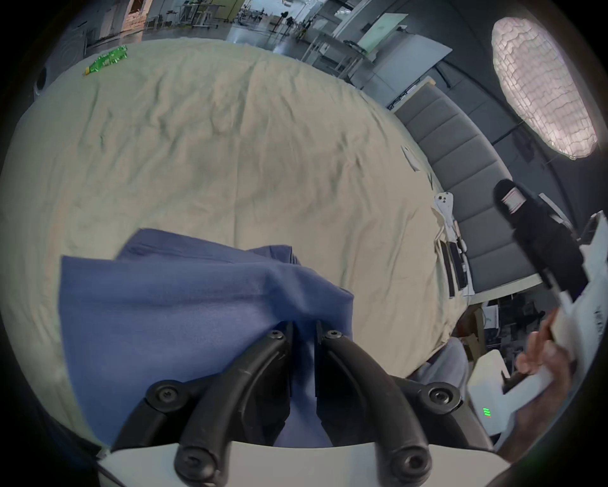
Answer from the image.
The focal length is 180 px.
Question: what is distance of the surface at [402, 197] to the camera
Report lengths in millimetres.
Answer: 374

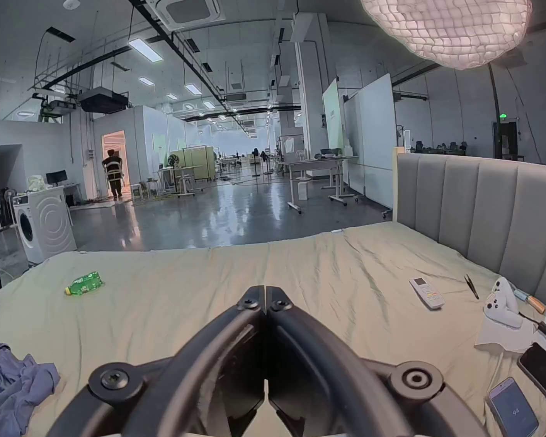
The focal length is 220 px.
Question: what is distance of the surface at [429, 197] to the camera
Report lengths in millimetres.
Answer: 758

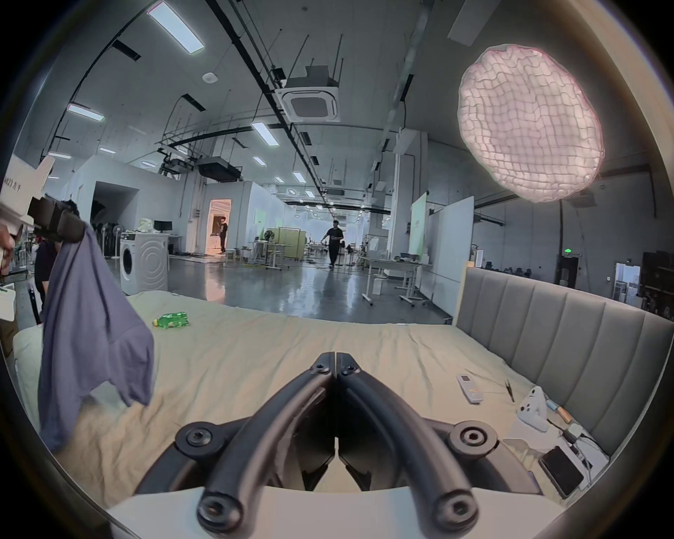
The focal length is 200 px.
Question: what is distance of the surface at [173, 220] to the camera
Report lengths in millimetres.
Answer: 5650

